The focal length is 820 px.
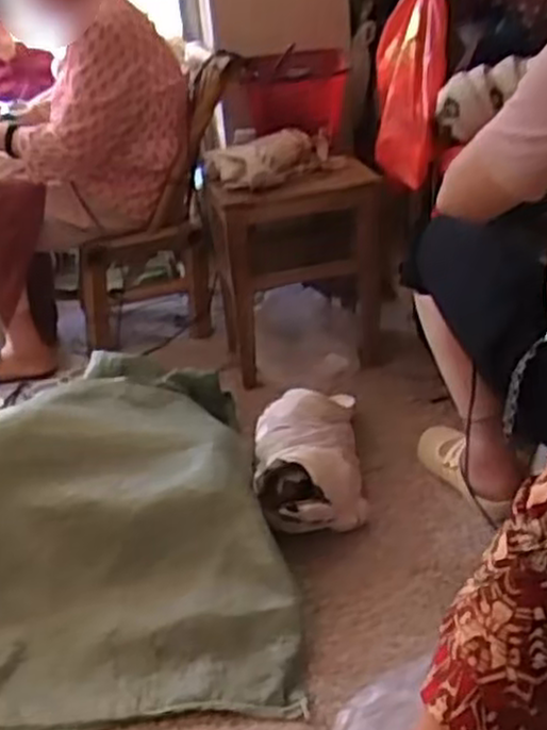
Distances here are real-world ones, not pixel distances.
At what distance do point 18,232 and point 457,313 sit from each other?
0.936 metres

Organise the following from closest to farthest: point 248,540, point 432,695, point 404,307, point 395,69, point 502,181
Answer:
point 432,695 < point 502,181 < point 248,540 < point 395,69 < point 404,307

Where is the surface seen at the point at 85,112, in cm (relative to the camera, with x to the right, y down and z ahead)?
(-38.5, -51.4, 170.4)

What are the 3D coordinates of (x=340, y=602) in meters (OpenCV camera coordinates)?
(0.098, 0.349, 1.182)

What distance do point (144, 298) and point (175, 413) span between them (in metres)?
0.613

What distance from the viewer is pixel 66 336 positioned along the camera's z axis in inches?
83.20

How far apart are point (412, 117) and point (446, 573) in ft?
2.851

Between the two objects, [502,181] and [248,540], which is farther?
[248,540]

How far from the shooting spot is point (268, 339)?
1813 millimetres

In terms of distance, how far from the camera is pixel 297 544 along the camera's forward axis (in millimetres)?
1284

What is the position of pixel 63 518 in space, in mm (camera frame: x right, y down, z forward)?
(-316, 230, 1195)

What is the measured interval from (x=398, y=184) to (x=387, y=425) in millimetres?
509

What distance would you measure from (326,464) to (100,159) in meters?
0.892

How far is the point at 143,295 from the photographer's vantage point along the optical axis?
6.285 feet

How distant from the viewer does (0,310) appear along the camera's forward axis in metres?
1.835

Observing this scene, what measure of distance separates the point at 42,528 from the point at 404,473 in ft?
2.124

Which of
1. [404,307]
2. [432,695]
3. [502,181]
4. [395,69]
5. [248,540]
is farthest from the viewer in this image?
[404,307]

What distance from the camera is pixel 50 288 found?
2213 millimetres

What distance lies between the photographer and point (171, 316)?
6.800 ft

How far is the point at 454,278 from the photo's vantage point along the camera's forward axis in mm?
1413

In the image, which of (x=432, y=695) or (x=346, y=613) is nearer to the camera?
(x=432, y=695)

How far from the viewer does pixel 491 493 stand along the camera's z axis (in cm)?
133.9

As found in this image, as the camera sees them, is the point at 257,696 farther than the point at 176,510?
No
